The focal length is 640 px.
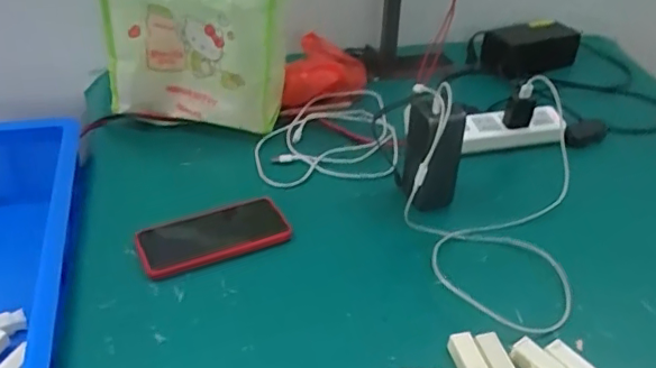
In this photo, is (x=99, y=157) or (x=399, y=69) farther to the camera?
(x=399, y=69)

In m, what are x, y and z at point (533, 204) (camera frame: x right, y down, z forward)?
(0.253, 0.026, 0.786)

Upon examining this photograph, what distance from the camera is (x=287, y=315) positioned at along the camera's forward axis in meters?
0.651

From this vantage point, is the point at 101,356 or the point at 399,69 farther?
the point at 399,69

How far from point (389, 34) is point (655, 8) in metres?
0.503

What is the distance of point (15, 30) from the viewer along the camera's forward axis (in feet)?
2.970

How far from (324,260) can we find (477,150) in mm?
301

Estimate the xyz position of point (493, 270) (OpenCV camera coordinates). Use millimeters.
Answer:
(182, 95, 698)

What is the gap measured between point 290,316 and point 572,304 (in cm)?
29.3

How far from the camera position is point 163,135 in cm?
93.6

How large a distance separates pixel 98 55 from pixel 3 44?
5.24 inches

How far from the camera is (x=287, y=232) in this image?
740 millimetres

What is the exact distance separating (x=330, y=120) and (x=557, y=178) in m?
0.336

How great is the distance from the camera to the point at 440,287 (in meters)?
0.678

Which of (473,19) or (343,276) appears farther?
(473,19)

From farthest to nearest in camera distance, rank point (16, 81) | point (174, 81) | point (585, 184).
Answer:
point (16, 81)
point (174, 81)
point (585, 184)

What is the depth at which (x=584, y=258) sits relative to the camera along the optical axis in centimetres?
71.6

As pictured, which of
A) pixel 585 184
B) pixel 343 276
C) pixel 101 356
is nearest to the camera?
pixel 101 356

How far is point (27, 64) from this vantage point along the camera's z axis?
100.6 cm

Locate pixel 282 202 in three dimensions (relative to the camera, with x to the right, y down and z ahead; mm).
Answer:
(-58, 24, 808)

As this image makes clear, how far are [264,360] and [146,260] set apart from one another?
0.608 ft

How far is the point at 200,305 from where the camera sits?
657mm

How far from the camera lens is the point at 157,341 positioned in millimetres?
619
